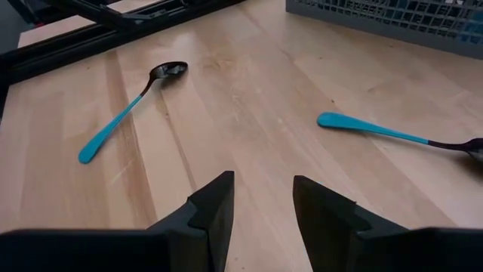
Question: From the wrist cam's point of view, where is the spoon at column 170, row 71 relative to the gripper's aim, horizontally and vertically?
Answer: 11.7 cm left, 2.1 cm up

Question: Given the gripper's current pointing direction, how far ahead of the fingertips is the spoon at column 170, row 71?
Answer: about 26.9 cm

Question: Looking at the gripper, is the basket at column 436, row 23 off to its left or its right?
Answer: right

Question: what's the side-to-side gap from the fingers to the light-blue handle at column 89, row 150
Answer: 19.9 cm left

